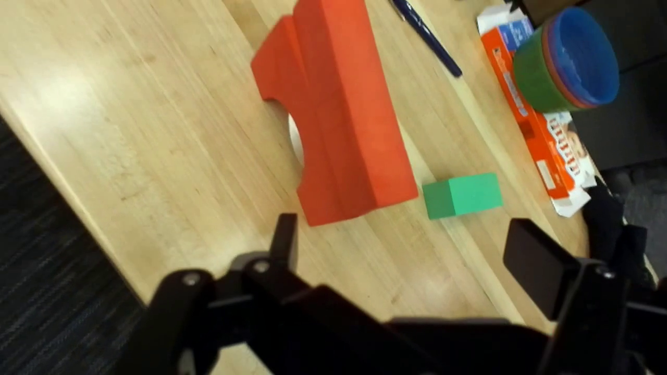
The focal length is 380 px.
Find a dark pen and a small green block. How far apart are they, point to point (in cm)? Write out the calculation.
Dark pen: at (428, 38), depth ≈ 44.6 cm
Small green block: at (463, 195), depth ≈ 38.3 cm
Gap across the image ≈ 18.3 cm
Depth gap = 44.6 − 38.3 = 6.3 cm
Straight-line distance = √(gap across the image² + depth gap²) = √(18.3² + 6.3²) = 19.4 cm
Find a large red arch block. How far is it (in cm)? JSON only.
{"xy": [355, 114], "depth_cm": 23.8}
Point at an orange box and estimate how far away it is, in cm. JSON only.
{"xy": [531, 120], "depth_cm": 49.5}
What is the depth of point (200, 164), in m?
0.300
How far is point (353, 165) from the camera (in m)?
0.243
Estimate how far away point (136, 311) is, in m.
1.149
